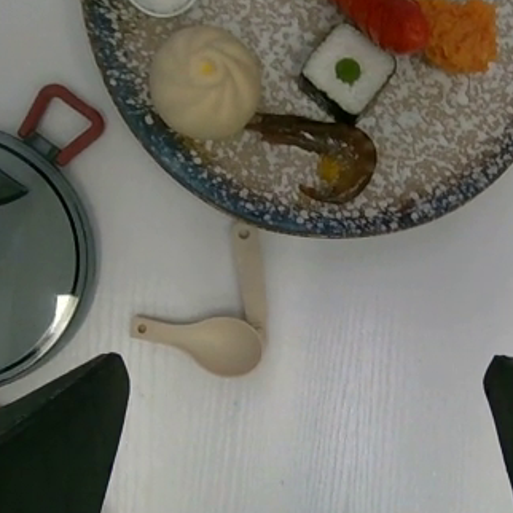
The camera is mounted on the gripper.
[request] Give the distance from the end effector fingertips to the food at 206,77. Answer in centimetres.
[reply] roughly 21.7 cm
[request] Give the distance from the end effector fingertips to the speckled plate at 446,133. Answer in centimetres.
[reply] roughly 26.0 cm
